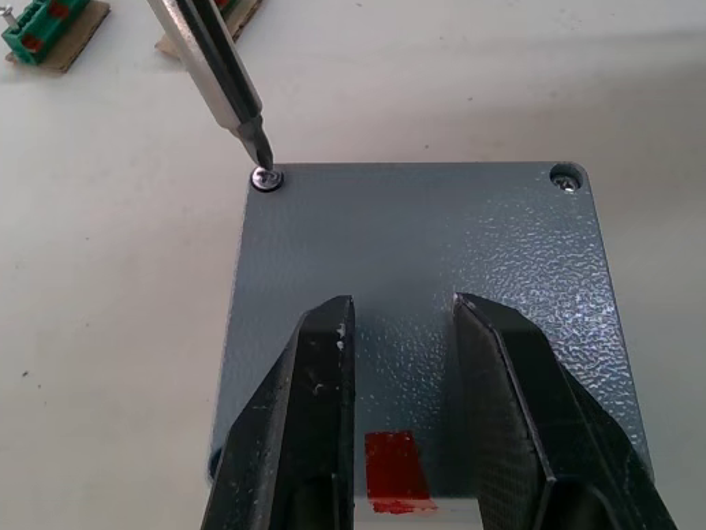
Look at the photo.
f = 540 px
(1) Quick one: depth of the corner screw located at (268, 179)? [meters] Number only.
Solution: 0.118
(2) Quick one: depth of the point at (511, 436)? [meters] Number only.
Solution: 0.066
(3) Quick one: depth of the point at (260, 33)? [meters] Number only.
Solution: 0.245
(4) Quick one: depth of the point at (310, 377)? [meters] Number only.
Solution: 0.069
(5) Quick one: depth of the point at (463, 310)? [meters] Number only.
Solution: 0.093
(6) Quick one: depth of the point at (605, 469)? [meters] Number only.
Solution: 0.059
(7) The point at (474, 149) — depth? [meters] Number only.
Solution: 0.204
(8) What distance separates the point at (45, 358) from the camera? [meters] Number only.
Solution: 0.171
